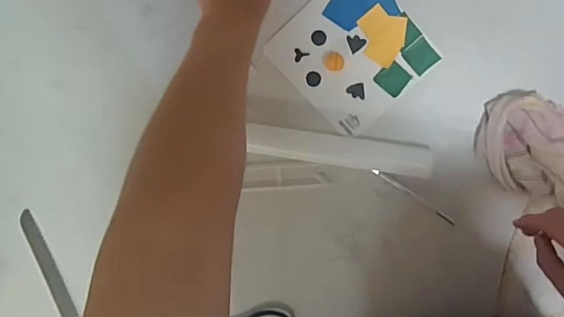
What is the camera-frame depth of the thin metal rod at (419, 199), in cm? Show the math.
Opposite edges: (373, 169), (455, 223)
Actual size across the line of sight ~ 12.5 cm
Apparent size = sqrt((455 - 373)**2 + (223 - 169)**2) = 98 px
Focal length ~ 440 px
Distance = focal length * actual size / apparent size = 440 * 12.5 / 98 = 56.1 cm
